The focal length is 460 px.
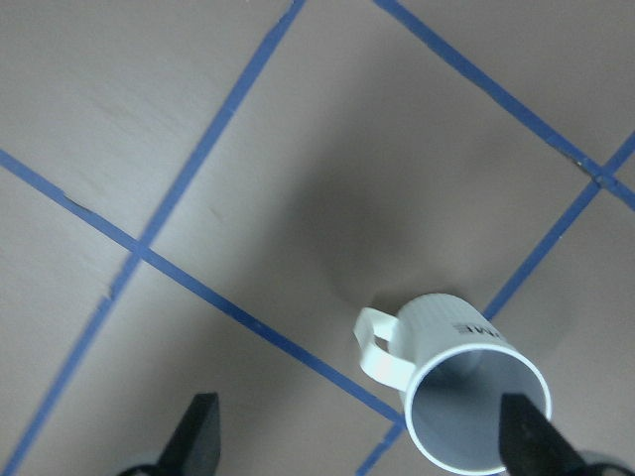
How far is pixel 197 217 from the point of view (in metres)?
0.351

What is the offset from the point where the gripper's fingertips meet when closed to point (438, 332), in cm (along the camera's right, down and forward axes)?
(6.6, 0.6, 14.8)

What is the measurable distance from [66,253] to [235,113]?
0.172 metres

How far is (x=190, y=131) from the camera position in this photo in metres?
0.339

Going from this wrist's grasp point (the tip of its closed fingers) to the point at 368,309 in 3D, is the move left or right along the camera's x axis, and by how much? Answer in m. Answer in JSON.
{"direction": "right", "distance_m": 0.024}

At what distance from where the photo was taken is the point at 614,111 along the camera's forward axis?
1.088ft

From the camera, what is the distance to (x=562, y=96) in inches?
13.01

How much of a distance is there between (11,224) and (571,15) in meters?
0.441

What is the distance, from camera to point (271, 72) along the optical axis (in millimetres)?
331

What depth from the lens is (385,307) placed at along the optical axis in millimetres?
363

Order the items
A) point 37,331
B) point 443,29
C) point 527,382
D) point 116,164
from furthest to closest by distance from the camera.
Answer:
point 37,331
point 116,164
point 443,29
point 527,382

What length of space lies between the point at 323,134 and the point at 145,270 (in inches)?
6.86

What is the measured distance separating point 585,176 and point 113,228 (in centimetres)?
35.9

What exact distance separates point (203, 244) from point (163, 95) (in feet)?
0.372

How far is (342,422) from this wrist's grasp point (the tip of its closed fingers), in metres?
0.242

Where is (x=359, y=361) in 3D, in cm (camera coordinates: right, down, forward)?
(3.1, 10.1, 37.2)

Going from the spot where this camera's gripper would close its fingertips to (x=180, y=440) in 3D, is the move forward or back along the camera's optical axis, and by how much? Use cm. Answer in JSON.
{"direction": "back", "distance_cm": 4.4}

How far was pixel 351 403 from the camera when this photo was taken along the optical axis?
379 millimetres

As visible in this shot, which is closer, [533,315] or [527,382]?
[527,382]

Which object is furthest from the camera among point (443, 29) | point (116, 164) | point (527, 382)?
point (116, 164)

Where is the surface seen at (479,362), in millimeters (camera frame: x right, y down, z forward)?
(119, 94, 345)

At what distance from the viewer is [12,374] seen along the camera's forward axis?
0.378 metres

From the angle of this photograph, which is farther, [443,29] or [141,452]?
[141,452]

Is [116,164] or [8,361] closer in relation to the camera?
[116,164]

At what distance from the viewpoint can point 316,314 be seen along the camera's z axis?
1.197 feet

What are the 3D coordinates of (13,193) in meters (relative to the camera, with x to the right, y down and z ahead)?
(-0.236, -0.033, 0.350)

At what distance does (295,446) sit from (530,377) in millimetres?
203
